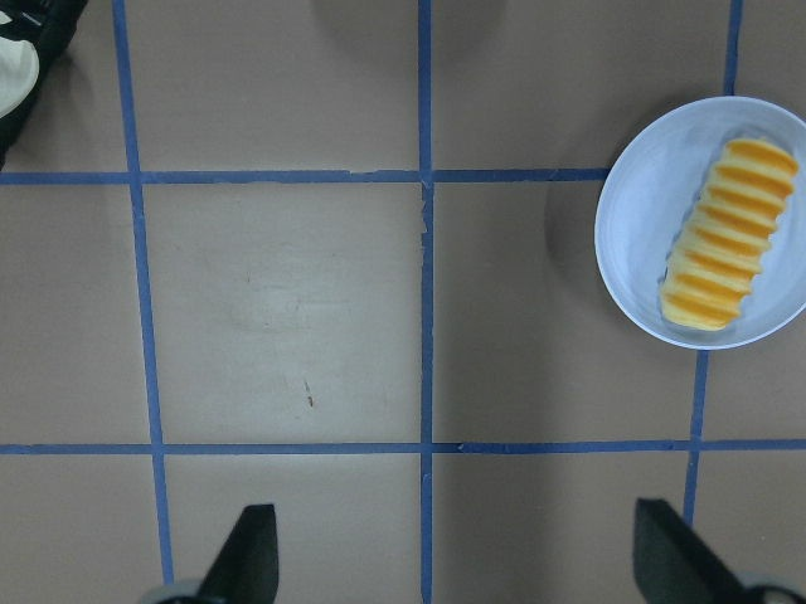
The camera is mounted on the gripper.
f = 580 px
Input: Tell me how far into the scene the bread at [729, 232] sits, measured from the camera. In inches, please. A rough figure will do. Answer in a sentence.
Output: Along the camera's viewing axis, the bread at [729, 232] is 18 inches out.
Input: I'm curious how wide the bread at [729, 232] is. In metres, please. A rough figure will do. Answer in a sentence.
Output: A gripper closing on the bread at [729, 232] needs an opening of about 0.06 metres.
